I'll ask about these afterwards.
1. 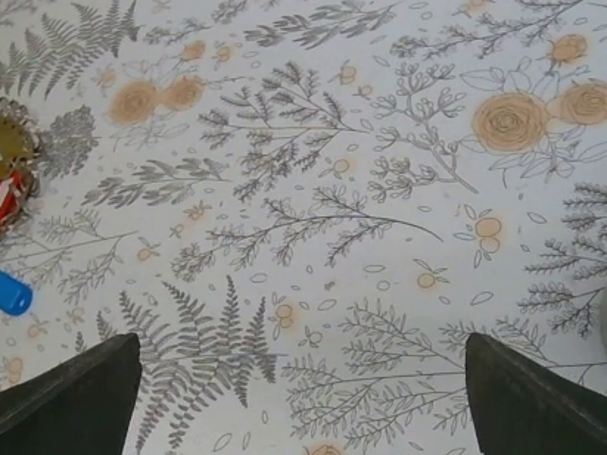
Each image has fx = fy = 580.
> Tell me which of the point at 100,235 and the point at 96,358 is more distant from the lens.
The point at 100,235.
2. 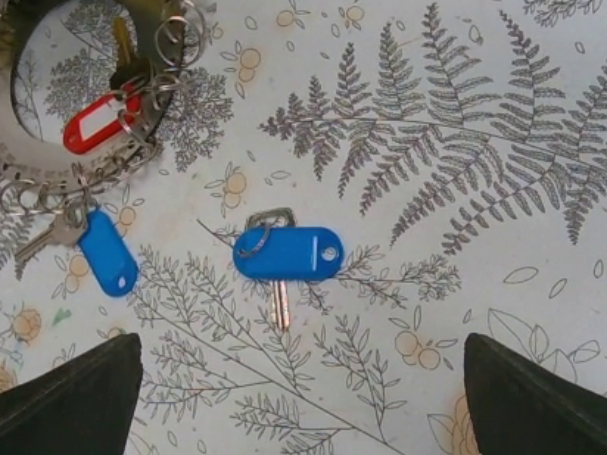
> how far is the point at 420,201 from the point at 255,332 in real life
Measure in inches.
3.5 in.
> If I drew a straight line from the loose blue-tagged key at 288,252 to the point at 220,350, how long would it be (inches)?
2.1 in.
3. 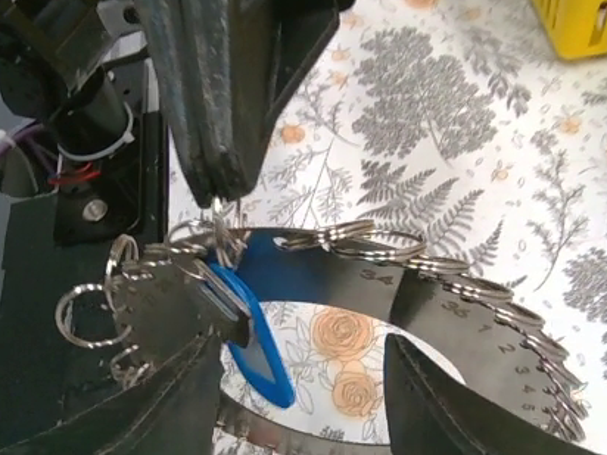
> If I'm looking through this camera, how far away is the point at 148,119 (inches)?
19.5 in.
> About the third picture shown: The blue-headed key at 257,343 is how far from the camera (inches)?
6.0 in.
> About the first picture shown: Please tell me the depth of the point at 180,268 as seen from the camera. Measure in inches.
13.8 in.
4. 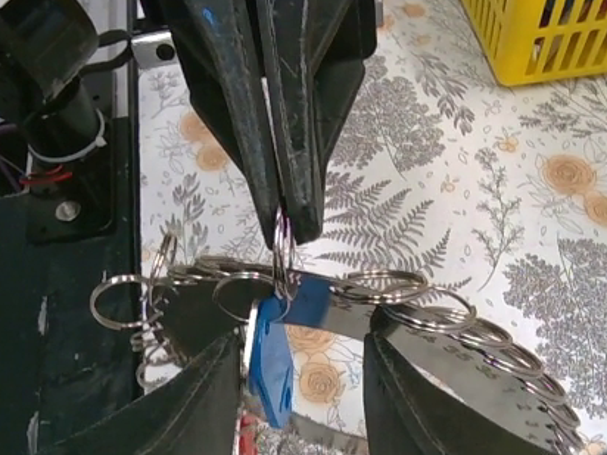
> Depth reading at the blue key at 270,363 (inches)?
6.2 in.
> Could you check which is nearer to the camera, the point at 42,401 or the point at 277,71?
The point at 277,71.
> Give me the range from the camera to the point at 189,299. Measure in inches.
6.6 in.
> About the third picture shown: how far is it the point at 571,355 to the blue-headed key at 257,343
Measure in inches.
9.7 in.
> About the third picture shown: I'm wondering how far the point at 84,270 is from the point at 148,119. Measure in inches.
5.7 in.
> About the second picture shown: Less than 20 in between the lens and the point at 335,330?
Yes.
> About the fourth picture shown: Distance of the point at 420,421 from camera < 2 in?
No.
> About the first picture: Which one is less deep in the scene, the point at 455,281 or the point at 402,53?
The point at 455,281.
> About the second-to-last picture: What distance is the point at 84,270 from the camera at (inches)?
16.6 in.
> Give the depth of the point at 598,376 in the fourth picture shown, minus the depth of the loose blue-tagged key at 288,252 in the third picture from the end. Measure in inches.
4.5 in.
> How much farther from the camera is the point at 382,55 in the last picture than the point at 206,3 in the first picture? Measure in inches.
3.7 in.
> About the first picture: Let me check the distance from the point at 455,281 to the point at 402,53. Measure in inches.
6.2 in.
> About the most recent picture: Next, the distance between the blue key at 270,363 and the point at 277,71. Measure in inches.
3.1 in.
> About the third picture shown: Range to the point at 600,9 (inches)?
16.2 in.
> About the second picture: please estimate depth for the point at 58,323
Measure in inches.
11.4 in.
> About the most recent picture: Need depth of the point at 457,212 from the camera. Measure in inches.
17.3 in.
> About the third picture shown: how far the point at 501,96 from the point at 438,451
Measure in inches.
16.1 in.
